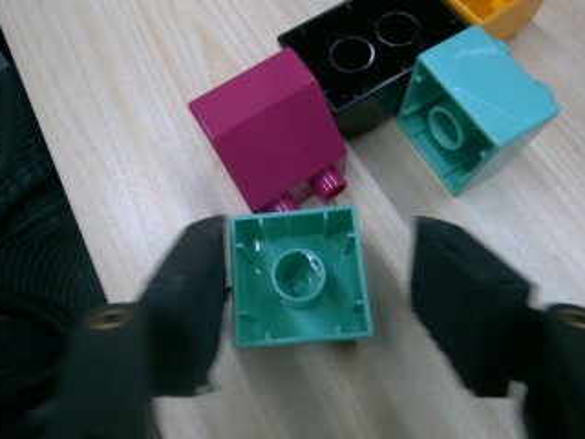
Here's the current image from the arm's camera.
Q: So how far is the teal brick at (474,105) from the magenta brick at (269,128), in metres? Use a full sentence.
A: Measured point to point, the teal brick at (474,105) and the magenta brick at (269,128) are 0.050 metres apart.
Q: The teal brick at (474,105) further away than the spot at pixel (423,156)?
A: no
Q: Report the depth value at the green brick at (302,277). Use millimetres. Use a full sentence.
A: The distance from the camera to the green brick at (302,277) is 104 millimetres.
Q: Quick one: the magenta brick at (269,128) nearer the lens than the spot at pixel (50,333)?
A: yes
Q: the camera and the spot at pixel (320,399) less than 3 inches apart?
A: no
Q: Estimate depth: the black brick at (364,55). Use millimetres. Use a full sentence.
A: The distance between the lens and the black brick at (364,55) is 116 millimetres.
